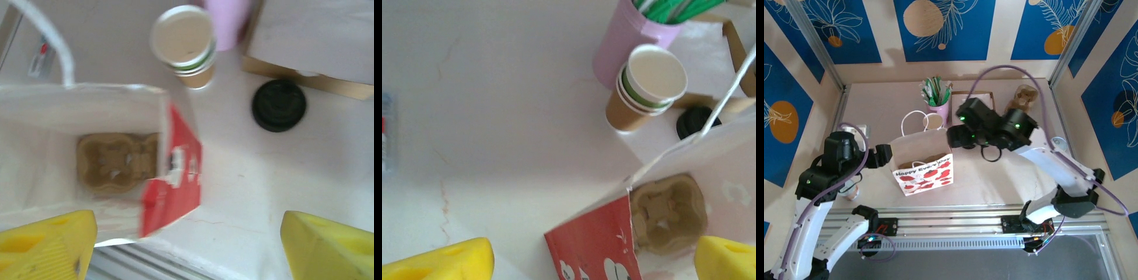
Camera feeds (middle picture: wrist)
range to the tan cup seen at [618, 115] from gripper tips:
0.32m.
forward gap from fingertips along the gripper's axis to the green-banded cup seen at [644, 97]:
0.26m.
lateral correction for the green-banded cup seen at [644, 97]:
Right.
